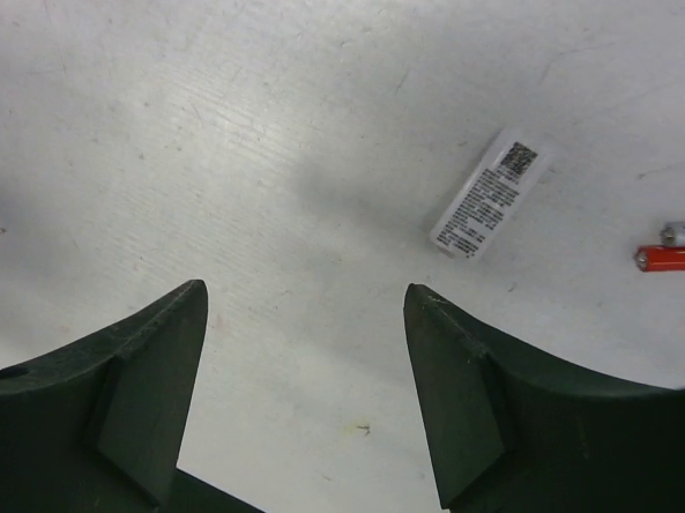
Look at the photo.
(1) Along the gripper's pointing direction, how far is the fingertip plane from the battery seen at (653, 258)?
[A] 82 mm
[B] 48 mm
[C] 28 mm
Solution: C
(2) how much left or right till im lined up with the battery seen at (653, 258)
[A] 140 mm right
[B] 140 mm left
Solution: A
